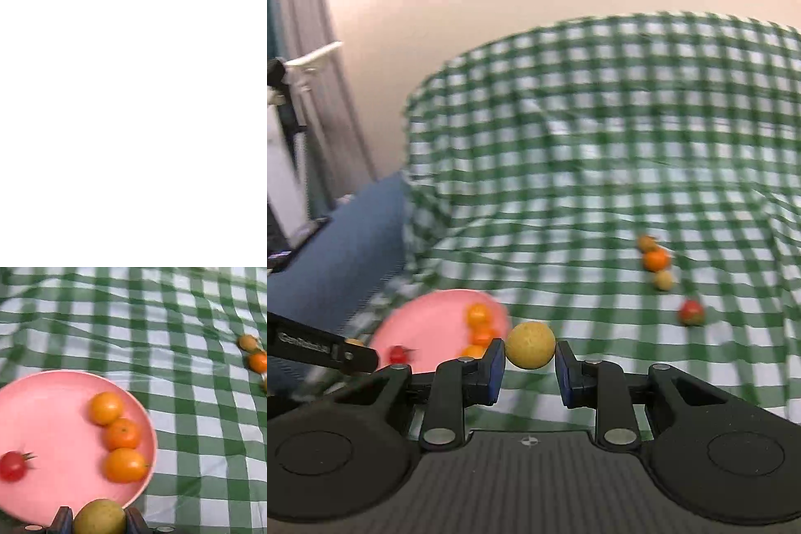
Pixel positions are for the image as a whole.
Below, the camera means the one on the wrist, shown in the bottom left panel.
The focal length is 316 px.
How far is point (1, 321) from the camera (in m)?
0.460
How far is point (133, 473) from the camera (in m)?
0.312
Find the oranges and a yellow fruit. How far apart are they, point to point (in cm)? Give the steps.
Oranges: at (122, 438), depth ≈ 33.2 cm
Yellow fruit: at (99, 527), depth ≈ 12.5 cm
Offset in the image plane ≈ 4.3 cm
Depth offset = 33.2 - 12.5 = 20.7 cm
Total distance = √(offset in the image plane² + depth offset²) = √(4.3² + 20.7²) = 21.1 cm
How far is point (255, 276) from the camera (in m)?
0.547
